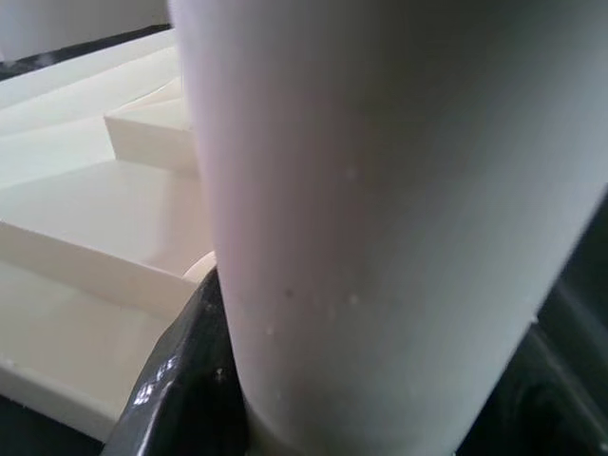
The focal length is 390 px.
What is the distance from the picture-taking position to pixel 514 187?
0.05 meters

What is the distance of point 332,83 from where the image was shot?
0.144ft

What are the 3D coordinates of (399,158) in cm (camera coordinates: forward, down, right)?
(4.6, -0.8, 1.2)

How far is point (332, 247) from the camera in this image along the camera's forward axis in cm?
5.3

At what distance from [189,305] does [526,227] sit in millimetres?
54

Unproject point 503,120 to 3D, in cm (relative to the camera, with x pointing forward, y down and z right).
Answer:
(4.4, -1.2, 2.3)

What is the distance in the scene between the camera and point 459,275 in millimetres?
54

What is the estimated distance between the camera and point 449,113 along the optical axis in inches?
1.70

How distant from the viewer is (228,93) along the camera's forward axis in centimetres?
5.0

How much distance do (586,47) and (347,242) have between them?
3.5 centimetres

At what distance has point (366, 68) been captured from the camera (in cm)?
4.3

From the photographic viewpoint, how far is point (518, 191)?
1.94 inches

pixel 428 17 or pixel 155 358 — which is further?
pixel 155 358

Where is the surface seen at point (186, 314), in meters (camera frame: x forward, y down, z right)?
(0.064, 0.015, -0.019)

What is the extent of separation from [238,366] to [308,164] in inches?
1.33

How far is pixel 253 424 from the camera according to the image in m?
0.06

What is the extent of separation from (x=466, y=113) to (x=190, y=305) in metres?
0.05
